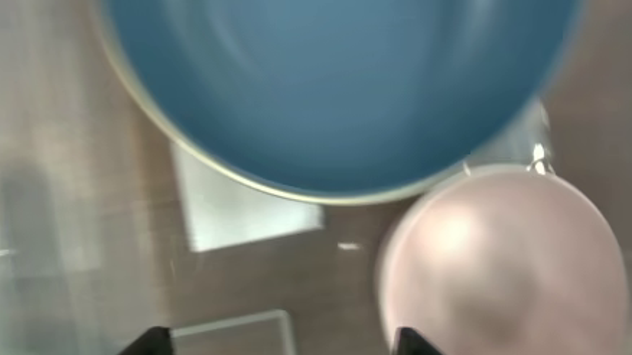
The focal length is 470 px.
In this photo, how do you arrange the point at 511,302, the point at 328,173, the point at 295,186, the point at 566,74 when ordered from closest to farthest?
the point at 295,186 < the point at 328,173 < the point at 511,302 < the point at 566,74

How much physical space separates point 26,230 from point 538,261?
0.28 metres

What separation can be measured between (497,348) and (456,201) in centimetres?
8.3

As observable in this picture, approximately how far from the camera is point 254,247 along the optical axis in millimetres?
254

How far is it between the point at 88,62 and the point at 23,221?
9.1cm

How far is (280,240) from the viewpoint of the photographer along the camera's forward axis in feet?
0.84

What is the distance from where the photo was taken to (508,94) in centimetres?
21.9

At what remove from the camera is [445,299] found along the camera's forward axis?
265 mm

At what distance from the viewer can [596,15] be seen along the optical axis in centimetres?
29.7

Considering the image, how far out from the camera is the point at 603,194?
29.2 centimetres

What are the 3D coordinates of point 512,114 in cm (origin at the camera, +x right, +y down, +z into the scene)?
(8.5, -2.7, 20.8)

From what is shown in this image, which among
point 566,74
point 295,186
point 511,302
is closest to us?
point 295,186

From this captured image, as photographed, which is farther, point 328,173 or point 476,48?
point 476,48

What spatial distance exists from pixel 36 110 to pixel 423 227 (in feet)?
0.72

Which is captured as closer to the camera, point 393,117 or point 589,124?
point 393,117

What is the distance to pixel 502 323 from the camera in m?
0.26

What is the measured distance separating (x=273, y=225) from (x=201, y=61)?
94 mm

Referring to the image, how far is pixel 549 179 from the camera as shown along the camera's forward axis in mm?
234

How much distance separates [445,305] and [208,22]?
20.1 centimetres

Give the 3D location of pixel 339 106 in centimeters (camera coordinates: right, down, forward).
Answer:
(1.2, -3.8, 25.3)

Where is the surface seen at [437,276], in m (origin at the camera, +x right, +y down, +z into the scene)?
(0.067, 0.055, 0.265)

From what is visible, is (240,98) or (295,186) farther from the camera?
(240,98)

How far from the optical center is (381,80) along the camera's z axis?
25.7 centimetres
